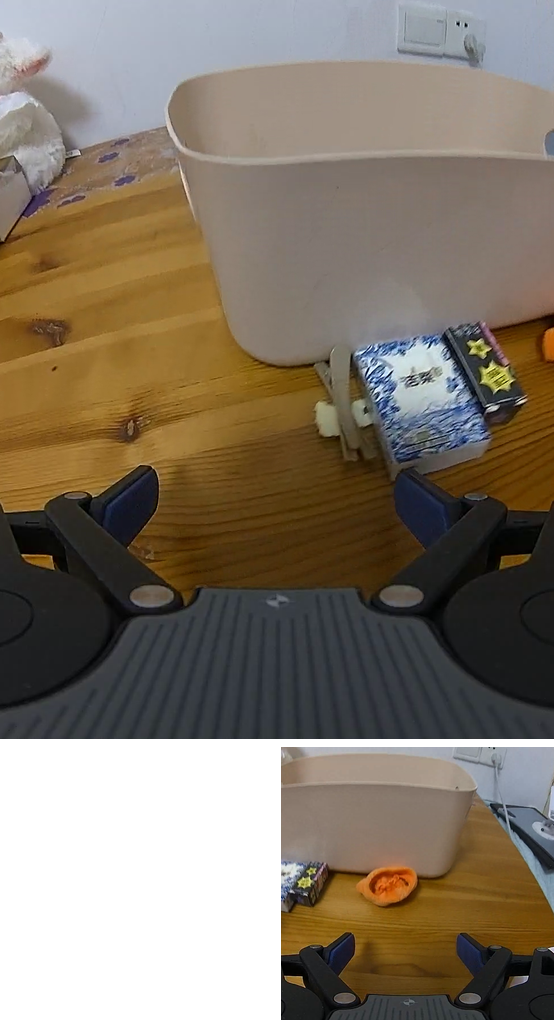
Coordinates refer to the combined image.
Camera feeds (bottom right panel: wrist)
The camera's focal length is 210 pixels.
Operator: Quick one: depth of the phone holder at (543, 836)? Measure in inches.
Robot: 19.7
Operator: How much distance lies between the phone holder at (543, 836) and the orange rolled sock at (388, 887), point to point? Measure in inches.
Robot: 20.0
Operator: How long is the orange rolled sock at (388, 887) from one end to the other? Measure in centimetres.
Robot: 6.1
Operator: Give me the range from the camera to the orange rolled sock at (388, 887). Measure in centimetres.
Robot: 22.5
